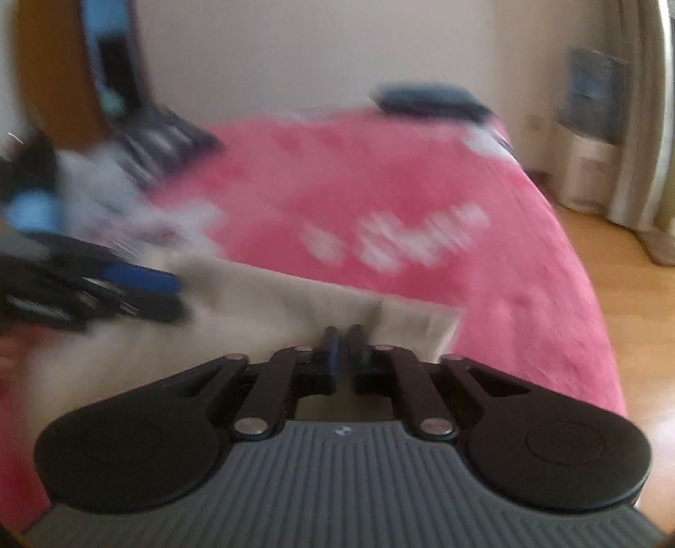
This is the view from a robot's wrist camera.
For this image, determine the depth of the surface at (x=256, y=38).
1. 1.323m
2. 2.844m
=> 1. 1.323m
What is the direct line distance between the surface at (x=411, y=24) and the garment at (x=274, y=304)?
1. 7.038m
2. 4.215m
3. 2.525m
4. 1.512m
=> 4. 1.512m
Checking: how far is the surface at (x=263, y=68) from my camera right now?
1. 1.434m
2. 15.025m
3. 6.867m
4. 3.138m
=> 1. 1.434m
